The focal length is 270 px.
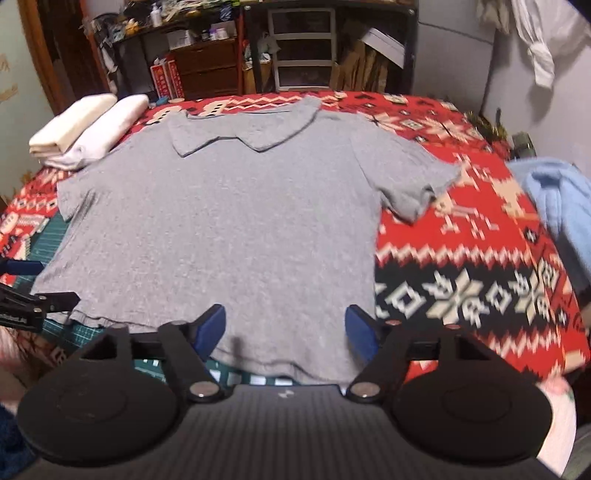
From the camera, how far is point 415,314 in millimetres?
193

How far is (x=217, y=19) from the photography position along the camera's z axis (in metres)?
1.368

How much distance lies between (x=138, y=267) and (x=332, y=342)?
0.194m

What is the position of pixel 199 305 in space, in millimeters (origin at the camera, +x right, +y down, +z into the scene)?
(-70, 51, 211)

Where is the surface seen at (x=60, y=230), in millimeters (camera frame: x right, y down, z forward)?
(-327, -17, 299)

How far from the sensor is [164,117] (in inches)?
20.22

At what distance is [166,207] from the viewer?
0.976ft

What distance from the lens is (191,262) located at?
0.241 m

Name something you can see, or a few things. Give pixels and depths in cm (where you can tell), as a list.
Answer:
- red patterned blanket [462,259]: 21.9 cm
- light blue garment [554,199]

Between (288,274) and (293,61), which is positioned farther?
(293,61)

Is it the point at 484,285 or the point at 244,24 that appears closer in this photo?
the point at 484,285

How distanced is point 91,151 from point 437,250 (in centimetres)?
56.4

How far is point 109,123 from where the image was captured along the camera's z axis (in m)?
0.461

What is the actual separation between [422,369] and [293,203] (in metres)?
0.196

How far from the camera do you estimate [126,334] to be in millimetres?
77

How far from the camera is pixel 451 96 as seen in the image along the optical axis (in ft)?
4.294

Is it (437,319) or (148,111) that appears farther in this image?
(148,111)

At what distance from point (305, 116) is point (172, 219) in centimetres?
26.7
